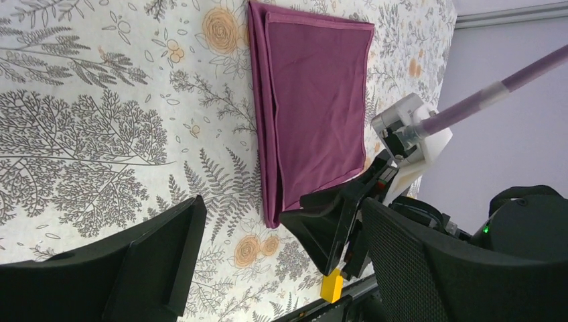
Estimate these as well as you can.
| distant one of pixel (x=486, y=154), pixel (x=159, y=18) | Pixel (x=486, y=154) |
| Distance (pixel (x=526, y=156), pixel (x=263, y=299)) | 749mm |
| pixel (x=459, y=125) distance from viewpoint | 815mm |
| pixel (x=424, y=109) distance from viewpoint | 192mm |
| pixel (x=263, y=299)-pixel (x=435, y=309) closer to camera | Pixel (x=435, y=309) |
